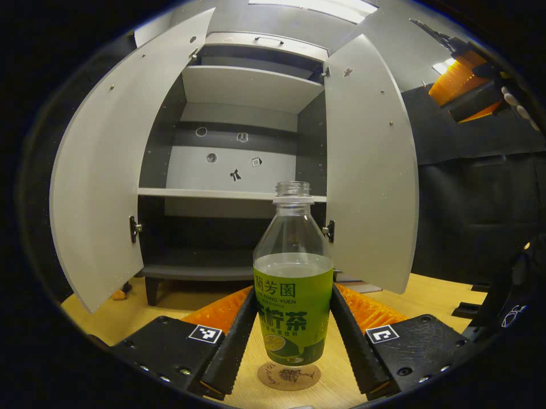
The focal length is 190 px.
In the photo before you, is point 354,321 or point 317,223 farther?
point 317,223

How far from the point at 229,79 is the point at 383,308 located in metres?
0.683

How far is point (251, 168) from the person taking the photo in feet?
2.110

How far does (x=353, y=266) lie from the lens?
1.078ft

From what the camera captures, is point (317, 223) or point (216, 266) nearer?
point (216, 266)

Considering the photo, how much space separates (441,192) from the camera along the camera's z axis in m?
0.803

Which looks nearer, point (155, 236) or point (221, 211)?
point (155, 236)

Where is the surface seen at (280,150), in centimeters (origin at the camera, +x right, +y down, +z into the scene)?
(2.4, -23.9, 67.8)

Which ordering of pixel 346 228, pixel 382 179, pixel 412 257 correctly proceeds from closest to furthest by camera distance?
pixel 412 257, pixel 382 179, pixel 346 228

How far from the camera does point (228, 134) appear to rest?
1.986ft

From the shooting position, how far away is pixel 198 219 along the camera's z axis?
1.870ft

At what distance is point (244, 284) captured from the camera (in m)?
0.521

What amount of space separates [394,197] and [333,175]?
19.2 cm

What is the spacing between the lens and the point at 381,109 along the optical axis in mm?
256

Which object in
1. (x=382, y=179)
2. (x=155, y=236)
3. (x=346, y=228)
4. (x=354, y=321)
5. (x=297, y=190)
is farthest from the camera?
(x=155, y=236)

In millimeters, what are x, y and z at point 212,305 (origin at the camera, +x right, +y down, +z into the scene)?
(-45, 80, 105)

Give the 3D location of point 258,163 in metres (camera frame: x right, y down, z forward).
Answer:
(-0.055, -0.171, 0.651)

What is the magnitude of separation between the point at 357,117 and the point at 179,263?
0.571m

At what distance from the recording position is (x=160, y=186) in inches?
19.07

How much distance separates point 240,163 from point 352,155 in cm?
40.2

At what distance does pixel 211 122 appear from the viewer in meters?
0.581

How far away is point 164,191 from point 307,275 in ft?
1.073

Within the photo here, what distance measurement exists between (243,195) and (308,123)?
1.357ft
